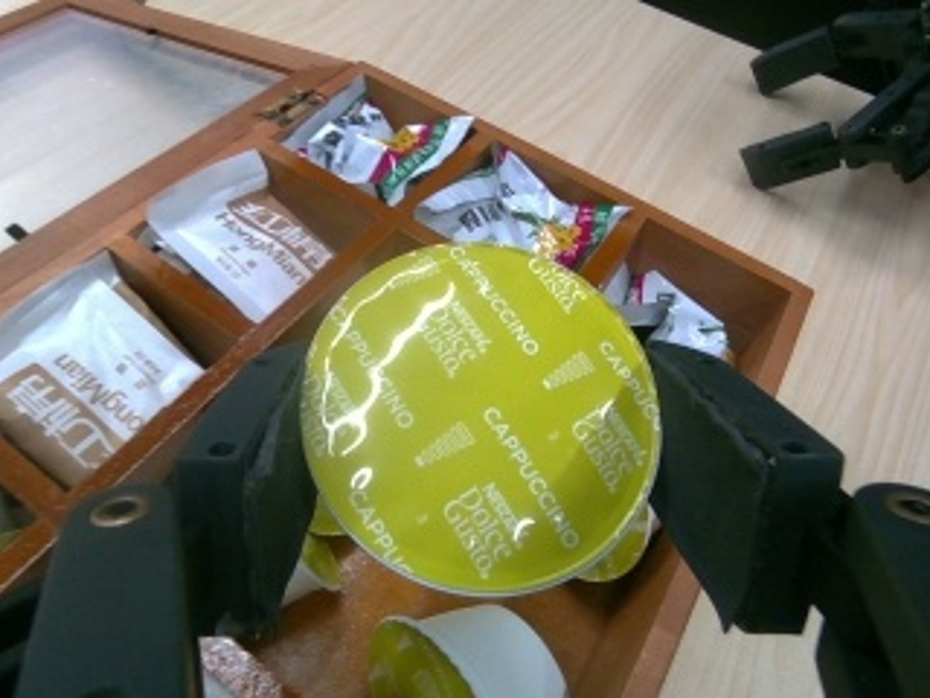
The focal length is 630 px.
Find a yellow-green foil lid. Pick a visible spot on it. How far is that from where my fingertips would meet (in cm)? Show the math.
Where the fingertips would meet: pixel (472, 391), depth: about 11.4 cm
Yellow-green foil lid: pixel (480, 402), depth: about 8.9 cm
Forward = object depth - fingertip depth = 8.9 - 11.4 = -2.5 cm
Right of the fingertips: about -0.1 cm
Down from the fingertips: about 0.0 cm
Total distance = sqrt(forward^2 + right^2 + down^2) = sqrt((-2.5)^2 + (-0.1)^2 + 0.0^2) = 2.5 cm
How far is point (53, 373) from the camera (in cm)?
17.4
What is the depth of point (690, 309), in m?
0.223
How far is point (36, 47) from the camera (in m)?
0.307
